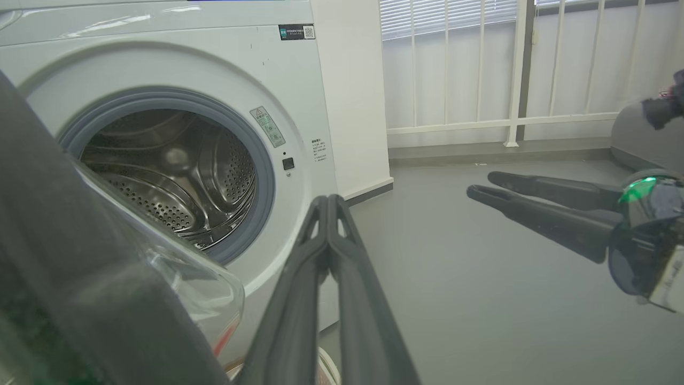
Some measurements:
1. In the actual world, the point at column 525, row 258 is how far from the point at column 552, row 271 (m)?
~0.083 metres
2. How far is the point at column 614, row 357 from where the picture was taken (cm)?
~51.8 centimetres
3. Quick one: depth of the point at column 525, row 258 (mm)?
~837 millimetres
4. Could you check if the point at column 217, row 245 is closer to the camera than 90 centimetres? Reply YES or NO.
YES
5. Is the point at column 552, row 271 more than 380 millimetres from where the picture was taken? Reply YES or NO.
YES
